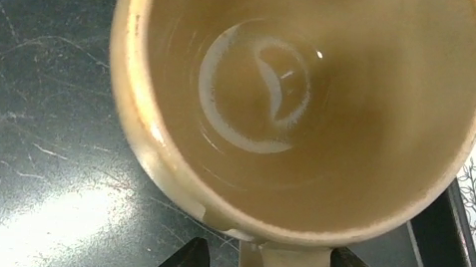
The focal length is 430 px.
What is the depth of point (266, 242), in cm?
10.4
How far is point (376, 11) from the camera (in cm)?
12.5
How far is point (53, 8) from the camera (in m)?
0.161
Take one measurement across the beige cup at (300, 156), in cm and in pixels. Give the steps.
Real span: about 7.7 cm
Endpoints: (138, 156), (465, 156)
Span in pixels = 465 - 138 = 327 px
